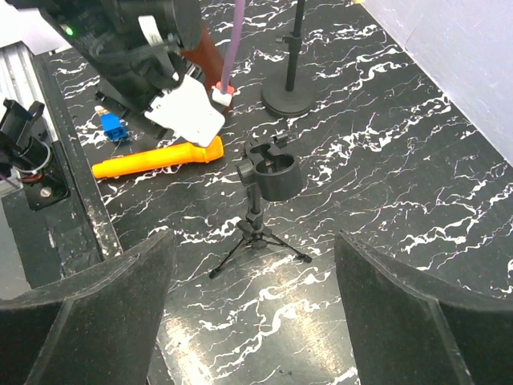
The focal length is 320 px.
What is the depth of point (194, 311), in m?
0.494
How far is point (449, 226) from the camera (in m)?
0.547
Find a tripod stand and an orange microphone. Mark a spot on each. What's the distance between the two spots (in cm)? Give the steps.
Tripod stand: pixel (266, 238), depth ≈ 53.6 cm
Orange microphone: pixel (179, 154), depth ≈ 55.5 cm
Offset in the image plane ≈ 21.2 cm
Depth offset = 55.5 − 53.6 = 1.9 cm
Distance = √(offset in the image plane² + depth offset²) = √(21.2² + 1.9²) = 21.3 cm
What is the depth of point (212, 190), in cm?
57.0
